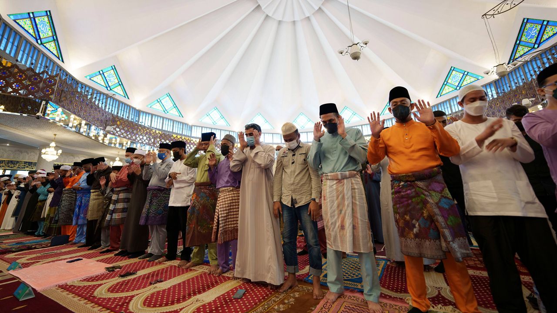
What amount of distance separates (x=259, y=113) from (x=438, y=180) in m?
19.4

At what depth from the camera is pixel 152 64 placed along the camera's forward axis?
14.1 m

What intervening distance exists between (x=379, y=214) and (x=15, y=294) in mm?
4071

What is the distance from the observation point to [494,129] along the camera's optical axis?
1.24 metres

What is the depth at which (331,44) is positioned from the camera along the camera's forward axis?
1527 centimetres

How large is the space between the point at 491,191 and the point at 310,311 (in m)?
1.34

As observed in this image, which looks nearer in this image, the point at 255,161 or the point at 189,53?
the point at 255,161

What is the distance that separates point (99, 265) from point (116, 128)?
974 cm

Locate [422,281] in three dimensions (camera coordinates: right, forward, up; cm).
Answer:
(89, 136, -78)

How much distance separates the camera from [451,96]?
13000 mm

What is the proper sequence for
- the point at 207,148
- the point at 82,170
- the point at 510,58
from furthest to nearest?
the point at 510,58 → the point at 82,170 → the point at 207,148

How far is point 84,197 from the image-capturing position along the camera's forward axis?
13.2 ft

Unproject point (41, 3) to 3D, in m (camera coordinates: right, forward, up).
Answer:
(-9.14, 8.48, 5.90)

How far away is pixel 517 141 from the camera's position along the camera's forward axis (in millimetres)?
1224

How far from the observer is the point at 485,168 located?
52.9 inches

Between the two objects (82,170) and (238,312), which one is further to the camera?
(82,170)

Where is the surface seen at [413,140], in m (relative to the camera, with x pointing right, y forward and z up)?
(0.91, 1.49, 0.11)

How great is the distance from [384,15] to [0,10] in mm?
16110

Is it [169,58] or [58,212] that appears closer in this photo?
[58,212]

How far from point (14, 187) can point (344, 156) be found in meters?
10.1

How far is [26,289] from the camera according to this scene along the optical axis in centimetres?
168

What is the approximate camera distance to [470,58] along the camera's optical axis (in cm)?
1152

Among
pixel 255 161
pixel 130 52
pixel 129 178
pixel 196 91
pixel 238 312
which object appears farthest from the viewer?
pixel 196 91
